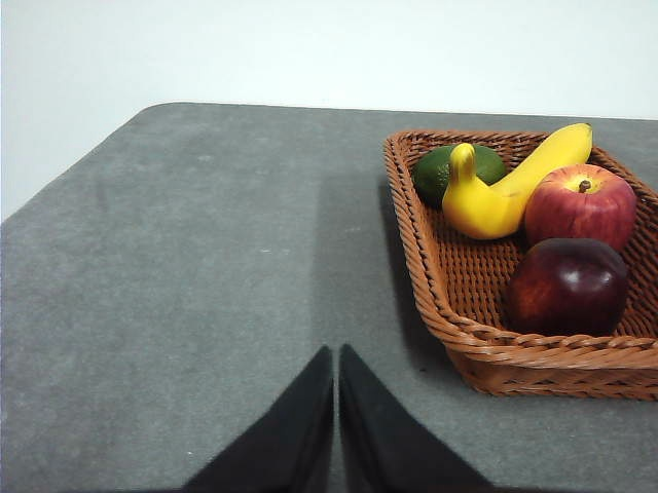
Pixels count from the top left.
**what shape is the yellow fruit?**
It's long and curved, with a stubby end bent upward.

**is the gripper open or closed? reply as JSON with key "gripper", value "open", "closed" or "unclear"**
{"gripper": "unclear"}

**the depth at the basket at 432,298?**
23.4 cm

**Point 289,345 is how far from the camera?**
28.6 cm

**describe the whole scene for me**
A brown wicker basket sits on the right side of a dark grey surface, partly cut off by the frame. It holds a yellow banana, a red apple, a dark green oval fruit and a dark reddish-purple fruit. The rest of the surface is mostly empty, with a dark blurry shape at the bottom edge and a plain pale background behind.

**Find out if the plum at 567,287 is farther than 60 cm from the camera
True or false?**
false

